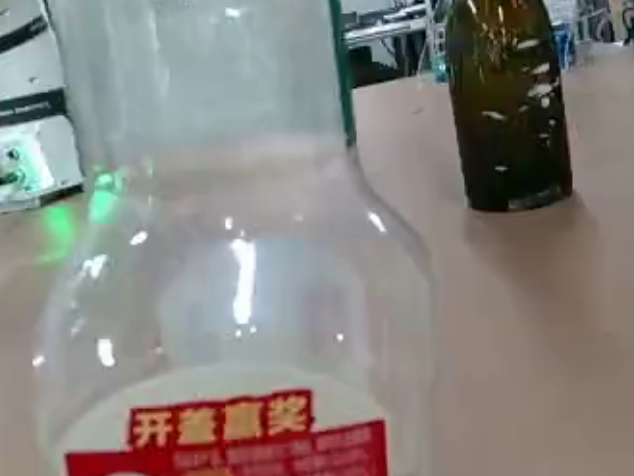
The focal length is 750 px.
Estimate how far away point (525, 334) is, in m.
0.38
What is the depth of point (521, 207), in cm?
57.5
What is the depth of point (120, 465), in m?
0.09
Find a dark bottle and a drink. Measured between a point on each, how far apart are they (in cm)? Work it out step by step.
Dark bottle: at (507, 93), depth ≈ 55.3 cm
Drink: at (237, 353), depth ≈ 9.0 cm
Difference across the image ≈ 18.6 cm
Depth difference = 55.3 − 9.0 = 46.3 cm
Distance = √(difference across the image² + depth difference²) = √(18.6² + 46.3²) = 49.9 cm
